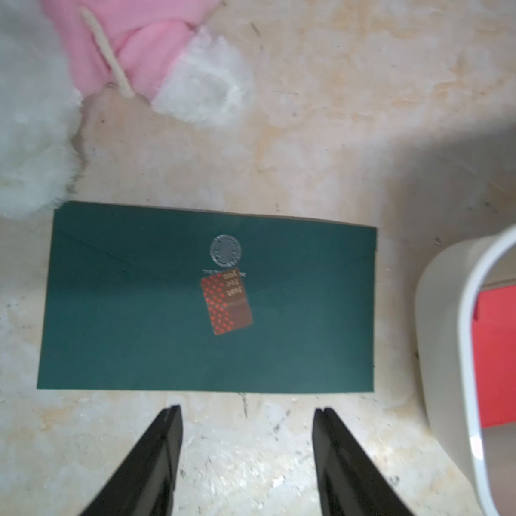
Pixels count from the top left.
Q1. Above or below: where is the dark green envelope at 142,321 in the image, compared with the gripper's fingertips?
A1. above

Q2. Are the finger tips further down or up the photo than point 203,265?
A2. down

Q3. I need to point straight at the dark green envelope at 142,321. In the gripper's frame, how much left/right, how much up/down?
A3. left by 7.2 cm / down by 3.1 cm

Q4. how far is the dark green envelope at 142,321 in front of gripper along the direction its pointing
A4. around 8.8 cm

